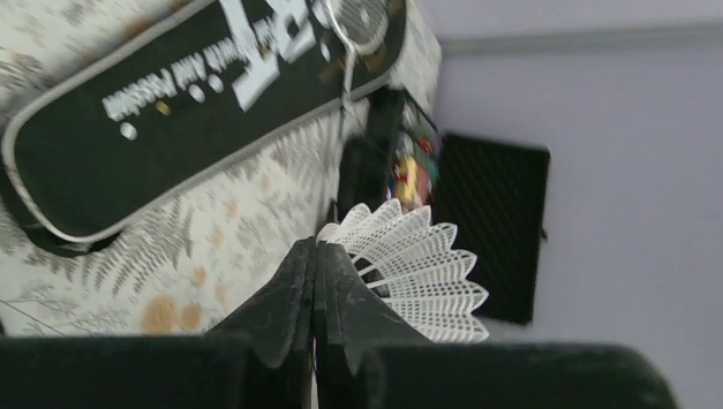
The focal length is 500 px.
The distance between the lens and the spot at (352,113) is 72.9 cm.
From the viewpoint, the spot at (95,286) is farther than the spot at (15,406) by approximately 34.1 cm.
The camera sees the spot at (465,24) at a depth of 100.8 cm.
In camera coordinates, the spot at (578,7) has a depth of 88.2 cm.
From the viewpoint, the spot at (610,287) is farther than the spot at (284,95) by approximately 34.3 cm.
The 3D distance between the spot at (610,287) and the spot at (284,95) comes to 67.3 cm.
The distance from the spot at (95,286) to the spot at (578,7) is 88.0 cm.
